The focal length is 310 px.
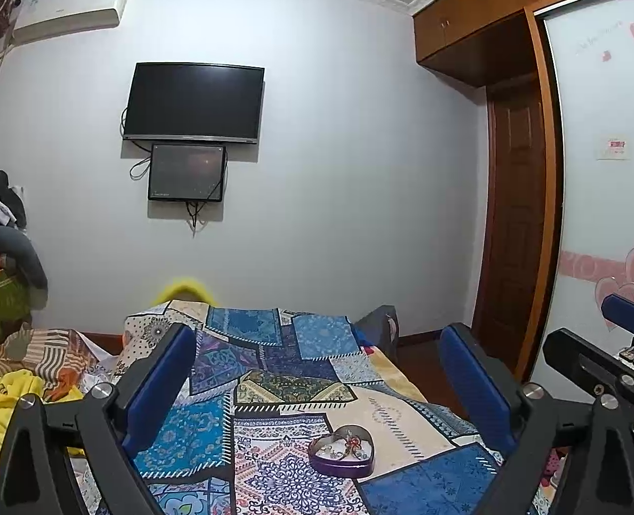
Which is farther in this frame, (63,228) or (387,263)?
(387,263)

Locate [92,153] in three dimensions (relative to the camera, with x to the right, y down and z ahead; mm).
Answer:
(-1207, -538, 1264)

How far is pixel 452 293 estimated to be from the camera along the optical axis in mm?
2211

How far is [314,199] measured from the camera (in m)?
1.720

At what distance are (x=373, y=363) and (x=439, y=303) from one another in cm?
148.6

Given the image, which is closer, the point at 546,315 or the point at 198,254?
the point at 546,315

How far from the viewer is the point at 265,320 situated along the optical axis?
42.25 inches

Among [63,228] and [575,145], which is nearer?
[575,145]

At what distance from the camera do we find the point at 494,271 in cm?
200.6

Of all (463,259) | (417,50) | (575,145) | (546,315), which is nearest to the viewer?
(575,145)

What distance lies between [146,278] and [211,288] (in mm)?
372

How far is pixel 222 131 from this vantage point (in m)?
1.425

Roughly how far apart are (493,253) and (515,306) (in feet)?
1.454

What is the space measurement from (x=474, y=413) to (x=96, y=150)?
71.55 inches

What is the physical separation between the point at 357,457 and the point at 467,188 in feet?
7.156

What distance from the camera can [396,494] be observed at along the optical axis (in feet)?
1.024

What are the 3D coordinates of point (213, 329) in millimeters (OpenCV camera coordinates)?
(-318, 224, 899)

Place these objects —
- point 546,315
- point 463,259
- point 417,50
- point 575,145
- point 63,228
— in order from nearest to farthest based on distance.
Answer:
point 575,145 → point 546,315 → point 63,228 → point 417,50 → point 463,259

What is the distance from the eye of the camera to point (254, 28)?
141.6 centimetres

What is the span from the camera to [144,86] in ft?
4.045

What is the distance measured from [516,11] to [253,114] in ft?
4.986

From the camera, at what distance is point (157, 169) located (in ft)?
4.415

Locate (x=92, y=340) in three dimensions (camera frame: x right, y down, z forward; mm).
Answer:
(-844, 325, 911)
